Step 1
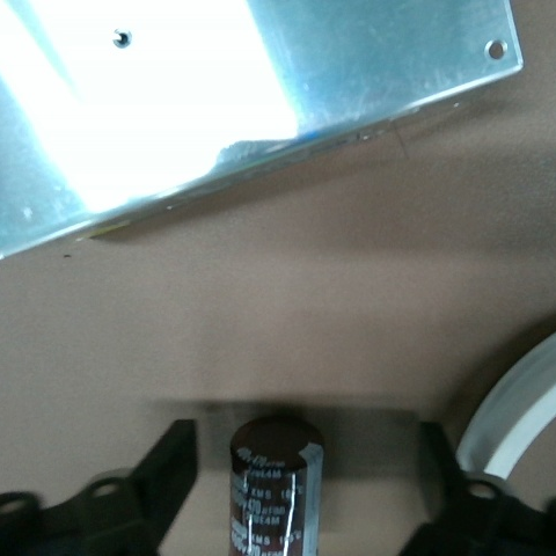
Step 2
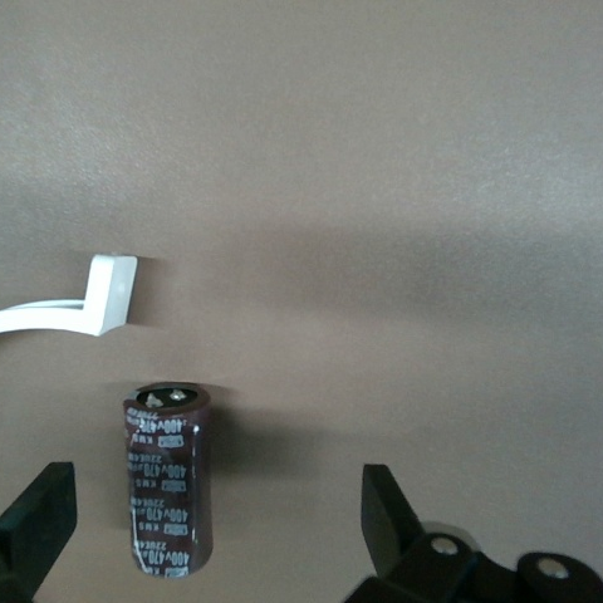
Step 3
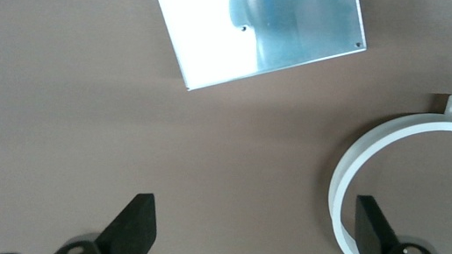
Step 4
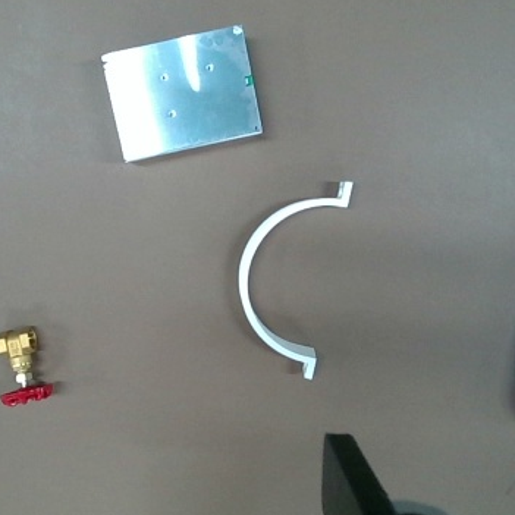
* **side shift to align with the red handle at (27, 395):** Left 6.1 inches.
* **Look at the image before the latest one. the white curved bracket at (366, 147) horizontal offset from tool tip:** Right 3.3 inches.
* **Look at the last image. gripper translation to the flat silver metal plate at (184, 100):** Right 0.1 inches, up 6.6 inches, forward 14.6 inches.
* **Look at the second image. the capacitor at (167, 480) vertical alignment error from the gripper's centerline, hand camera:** Up 0.2 inches.
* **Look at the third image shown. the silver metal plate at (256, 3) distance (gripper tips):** 5.2 inches.
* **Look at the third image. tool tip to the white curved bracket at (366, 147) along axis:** 4.4 inches.
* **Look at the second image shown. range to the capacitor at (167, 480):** 6.3 inches.
